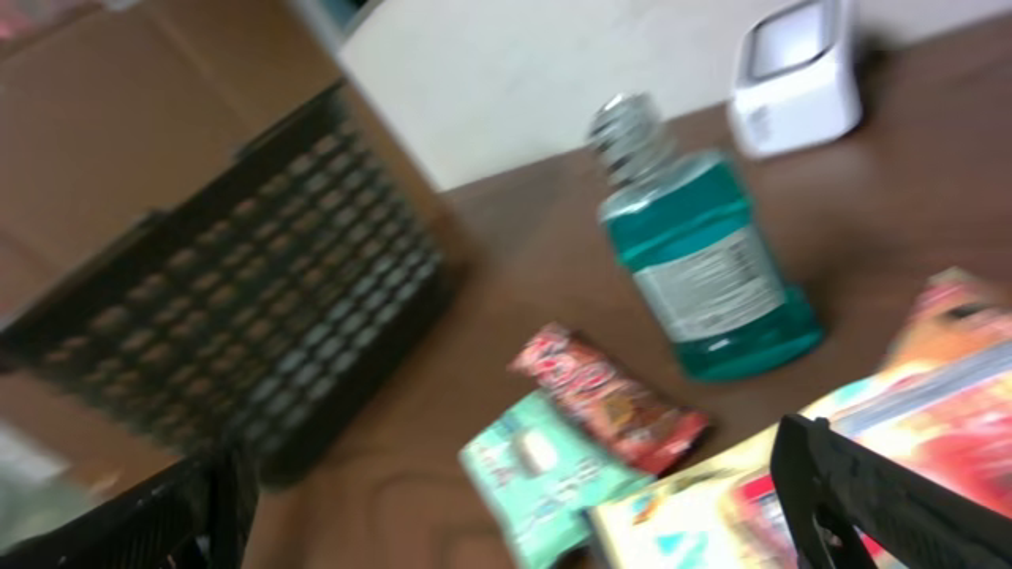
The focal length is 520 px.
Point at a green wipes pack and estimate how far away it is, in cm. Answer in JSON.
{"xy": [543, 473], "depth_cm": 28.9}
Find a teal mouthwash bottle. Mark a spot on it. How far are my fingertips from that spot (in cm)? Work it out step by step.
Where the fingertips would meet: at (500, 470), depth ≈ 9.5 cm
Teal mouthwash bottle: at (736, 316), depth ≈ 27.4 cm
Forward = object depth − fingertip depth = 27.4 − 9.5 = 17.9 cm
Right of the fingertips ≈ 12.6 cm
Down from the fingertips ≈ -1.6 cm
Total distance = √(forward² + right² + down²) = √(17.9² + 12.6² + (-1.6)²) = 21.9 cm
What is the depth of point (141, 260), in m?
0.418
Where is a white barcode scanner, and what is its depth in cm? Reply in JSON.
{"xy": [796, 100], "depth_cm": 41.6}
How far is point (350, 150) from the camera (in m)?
0.542
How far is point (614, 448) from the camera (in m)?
0.294
